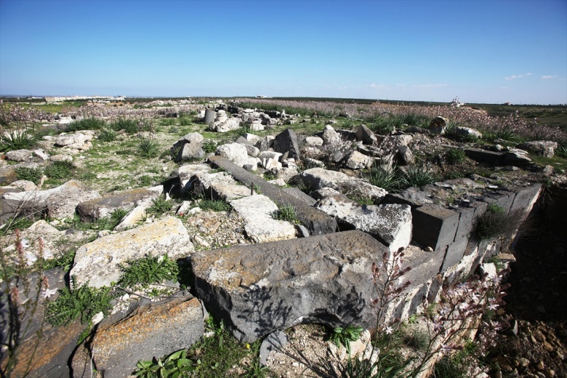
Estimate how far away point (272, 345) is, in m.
2.24
